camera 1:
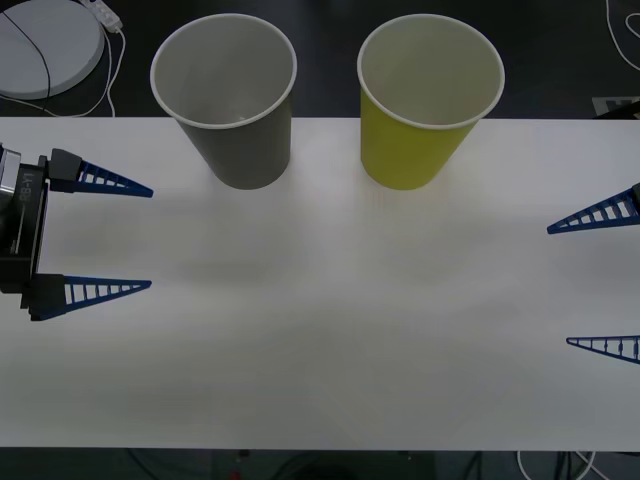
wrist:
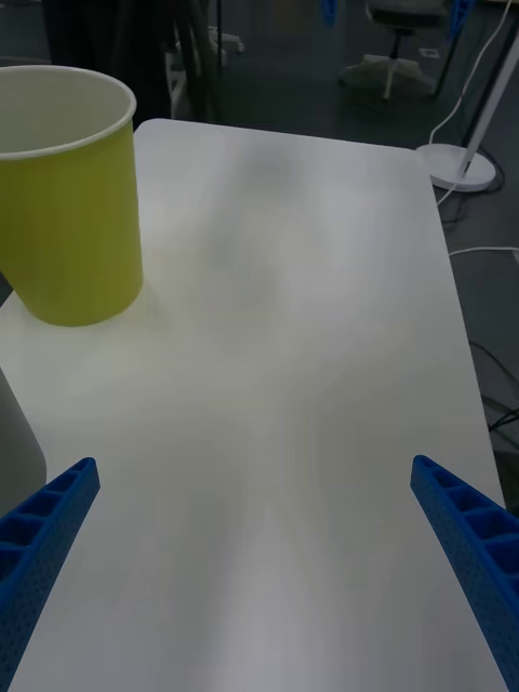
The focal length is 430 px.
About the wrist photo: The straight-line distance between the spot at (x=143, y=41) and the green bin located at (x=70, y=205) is 118.1 cm.
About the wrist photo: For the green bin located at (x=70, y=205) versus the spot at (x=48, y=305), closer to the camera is the green bin located at (x=70, y=205).
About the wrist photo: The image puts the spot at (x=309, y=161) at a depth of 83.3 cm.
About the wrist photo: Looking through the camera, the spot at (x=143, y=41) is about 126.1 cm away.
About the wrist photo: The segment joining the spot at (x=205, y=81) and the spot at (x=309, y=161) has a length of 56.9 cm.
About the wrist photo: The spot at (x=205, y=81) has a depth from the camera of 117.9 cm.
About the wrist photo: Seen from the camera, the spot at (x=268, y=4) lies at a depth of 459.3 cm.
